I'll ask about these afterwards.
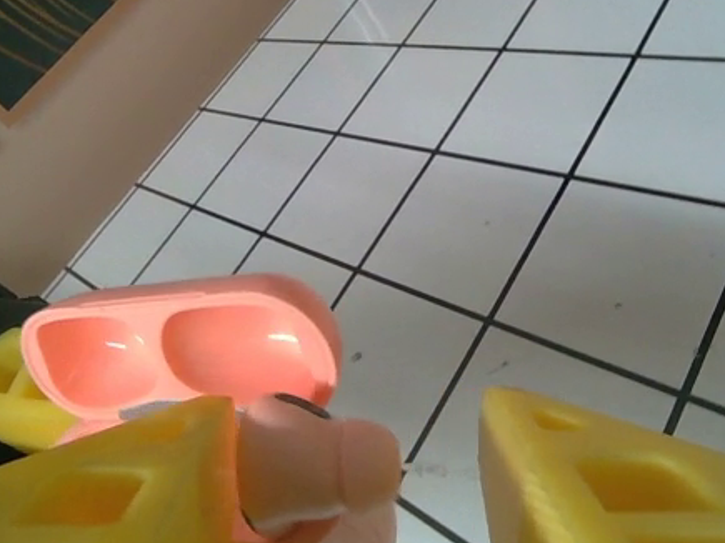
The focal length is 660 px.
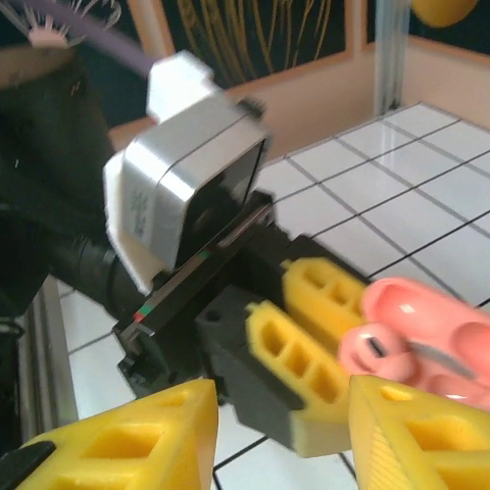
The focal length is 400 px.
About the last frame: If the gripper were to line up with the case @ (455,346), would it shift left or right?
Right.
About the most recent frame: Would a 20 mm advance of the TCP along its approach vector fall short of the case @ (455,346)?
Yes.
